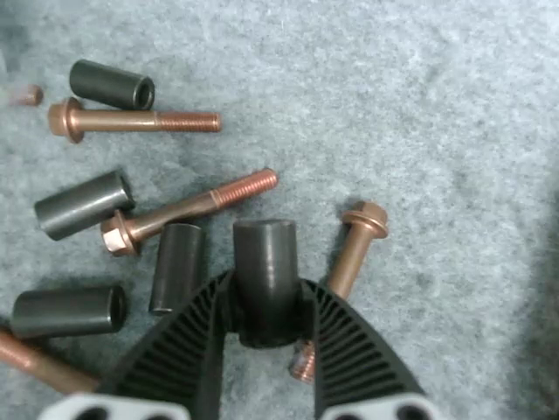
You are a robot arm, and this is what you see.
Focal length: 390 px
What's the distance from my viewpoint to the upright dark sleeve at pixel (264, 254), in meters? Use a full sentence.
The distance from the camera to the upright dark sleeve at pixel (264, 254) is 0.116 meters.
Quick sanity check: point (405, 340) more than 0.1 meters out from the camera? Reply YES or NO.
YES
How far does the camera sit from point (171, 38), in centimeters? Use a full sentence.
Point (171, 38) is at a depth of 20.6 centimeters.
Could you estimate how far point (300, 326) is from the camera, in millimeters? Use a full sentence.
Point (300, 326) has a depth from the camera of 121 millimeters.
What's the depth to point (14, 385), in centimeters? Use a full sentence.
Point (14, 385) lies at roughly 13.9 centimeters from the camera.
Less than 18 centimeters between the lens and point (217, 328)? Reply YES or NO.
YES
